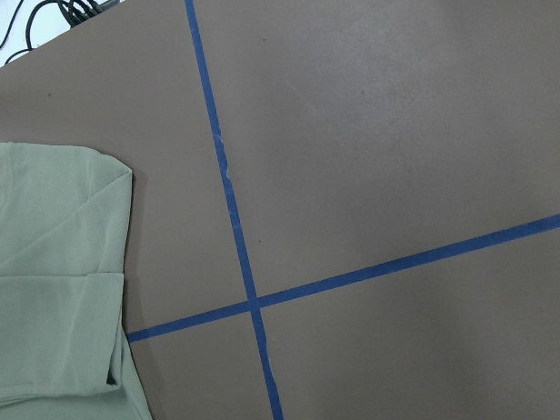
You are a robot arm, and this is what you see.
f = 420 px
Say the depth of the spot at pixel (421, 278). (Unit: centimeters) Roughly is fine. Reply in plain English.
The spot at pixel (421, 278) appears at a camera distance of 36cm.
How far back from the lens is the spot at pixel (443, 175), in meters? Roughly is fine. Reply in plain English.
Looking through the camera, the spot at pixel (443, 175) is about 0.37m away.
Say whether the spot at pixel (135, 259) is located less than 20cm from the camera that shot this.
No
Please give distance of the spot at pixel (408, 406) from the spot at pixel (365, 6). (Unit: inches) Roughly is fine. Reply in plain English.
The spot at pixel (408, 406) and the spot at pixel (365, 6) are 15in apart.
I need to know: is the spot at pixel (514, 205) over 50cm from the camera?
No
